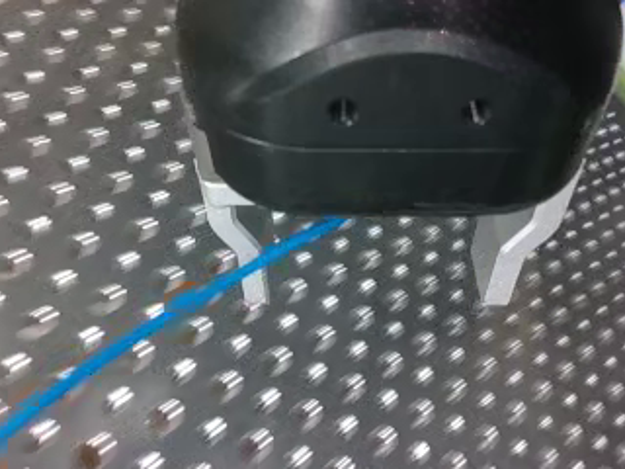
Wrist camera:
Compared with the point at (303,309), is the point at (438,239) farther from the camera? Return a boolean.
true
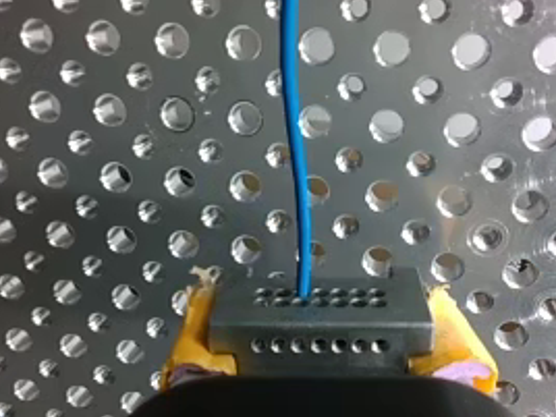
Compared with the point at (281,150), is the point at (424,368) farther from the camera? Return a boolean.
false
